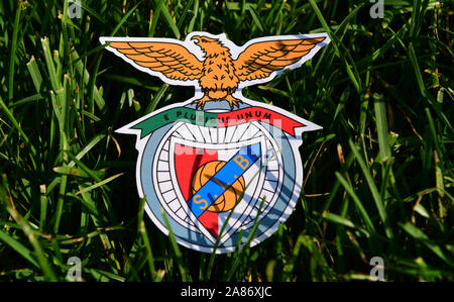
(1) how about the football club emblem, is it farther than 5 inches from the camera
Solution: Yes
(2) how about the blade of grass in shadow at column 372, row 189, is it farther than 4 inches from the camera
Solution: Yes
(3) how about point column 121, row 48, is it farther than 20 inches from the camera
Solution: No
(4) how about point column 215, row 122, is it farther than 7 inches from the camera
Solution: Yes
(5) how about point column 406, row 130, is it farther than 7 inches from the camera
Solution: Yes
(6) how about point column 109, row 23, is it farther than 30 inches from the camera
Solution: No
